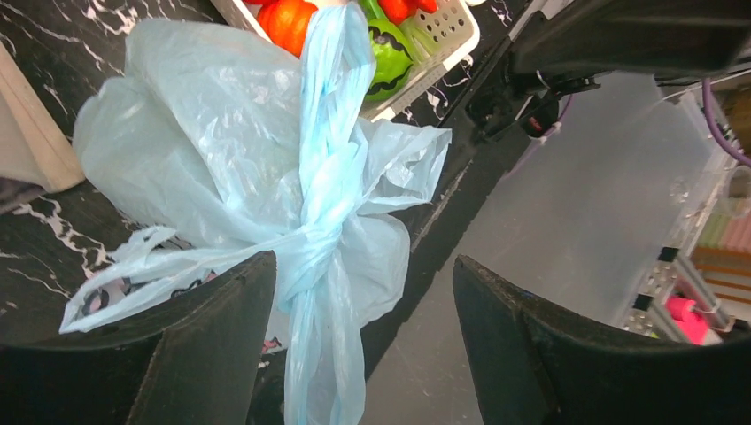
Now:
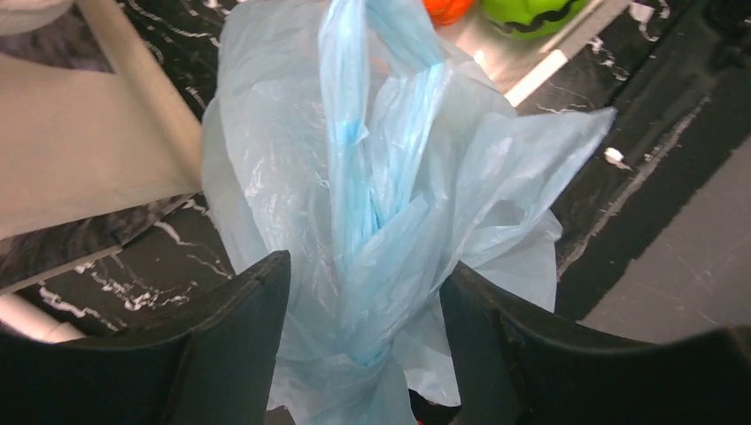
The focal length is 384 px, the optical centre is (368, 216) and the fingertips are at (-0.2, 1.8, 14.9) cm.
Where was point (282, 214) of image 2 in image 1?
[234, 159]
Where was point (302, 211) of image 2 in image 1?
[248, 159]
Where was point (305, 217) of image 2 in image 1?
[252, 163]
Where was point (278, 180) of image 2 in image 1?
[230, 134]
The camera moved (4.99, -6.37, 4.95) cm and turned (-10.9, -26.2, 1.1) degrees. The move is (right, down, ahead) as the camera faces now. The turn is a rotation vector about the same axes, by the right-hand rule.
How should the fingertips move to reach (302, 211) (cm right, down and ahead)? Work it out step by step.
Same point in image 1: (248, 159)
Lens distortion: small
Without the rotation = (248, 159) rotated by (10.9, 26.2, -1.1) degrees = (425, 84)
Shift in y = 84 − 211 = -127 px
Pixels from centre = 84 − 216 = -132 px
Depth = (focal length × move down − pixels from centre × move ahead) / shift = (384 × (-6.37) − (-132) × 4.95) / (-127) = (-2446.08 − (-653.4)) / (-127) = -1792.68 / (-127) = 14.1 cm
Right of the camera = (x − centre x) × depth / focal length = (302 − 368) × 14.1 / 384 = -2.4 cm
Down from the camera = (y − centre y) × depth / focal length = (211 − 216) × 14.1 / 384 = -0.2 cm
Offset = (right, down, depth) − fingertips = (-2.4, -0.2, 14.1) − (-0.2, 1.8, 14.9) = (-2.2, -2.0, -0.8) cm
Between the fingers? no
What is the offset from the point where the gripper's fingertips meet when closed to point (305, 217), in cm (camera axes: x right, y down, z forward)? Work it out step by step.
Same point in image 1: (252, 163)
Lens distortion: small
Without the rotation = (252, 163) rotated by (10.9, 26.2, -1.1) degrees = (429, 88)
Shift in y = 88 − 217 = -129 px
Pixels from centre = 88 − 216 = -128 px
Depth = (focal length × move down − pixels from centre × move ahead) / shift = (384 × (-6.37) − (-128) × 4.95) / (-129) = (-2446.08 − (-633.6)) / (-129) = -1812.48 / (-129) = 14.1 cm
Right of the camera = (x − centre x) × depth / focal length = (305 − 368) × 14.1 / 384 = -2.3 cm
Down from the camera = (y − centre y) × depth / focal length = (217 − 216) × 14.1 / 384 = 0.0 cm
Offset = (right, down, depth) − fingertips = (-2.3, 0.0, 14.1) − (-0.2, 1.8, 14.9) = (-2.1, -1.8, -0.8) cm
Between the fingers? maybe
